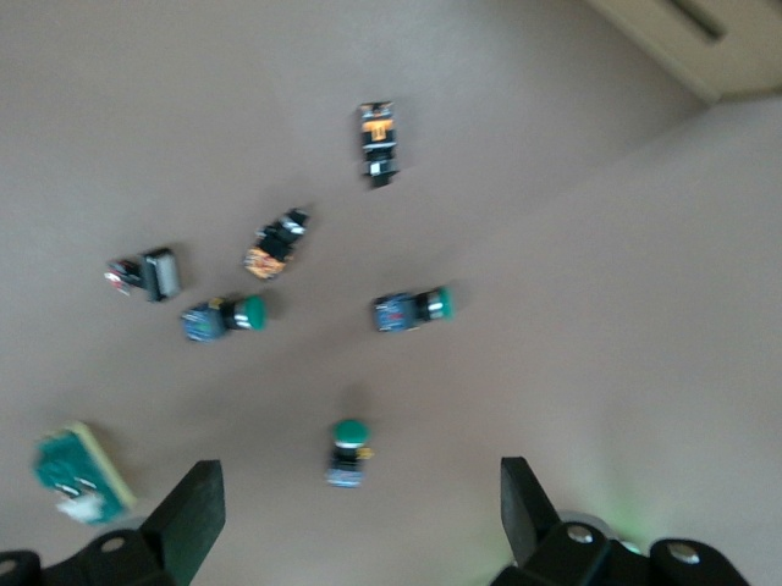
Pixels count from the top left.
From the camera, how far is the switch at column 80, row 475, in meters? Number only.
0.517
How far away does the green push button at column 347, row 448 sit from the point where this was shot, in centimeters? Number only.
54.6
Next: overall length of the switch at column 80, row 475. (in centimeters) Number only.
12.2
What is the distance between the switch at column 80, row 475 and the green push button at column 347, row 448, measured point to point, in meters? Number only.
0.295
